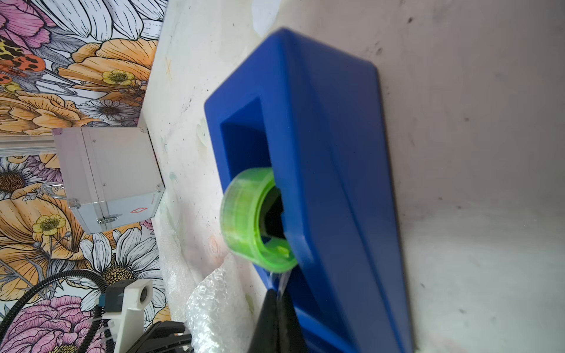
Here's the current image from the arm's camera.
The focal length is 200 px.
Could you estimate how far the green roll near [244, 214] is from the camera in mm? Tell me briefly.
Estimated at 74 mm.
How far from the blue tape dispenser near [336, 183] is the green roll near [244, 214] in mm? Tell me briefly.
About 36 mm, straight-line.
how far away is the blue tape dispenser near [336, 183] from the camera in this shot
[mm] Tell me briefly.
Somewhere near 76 mm.
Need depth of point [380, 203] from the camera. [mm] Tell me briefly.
About 94 mm from the camera.
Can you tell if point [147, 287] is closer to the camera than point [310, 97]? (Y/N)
N.
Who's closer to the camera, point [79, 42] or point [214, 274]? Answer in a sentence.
It looks like point [214, 274] is nearer.
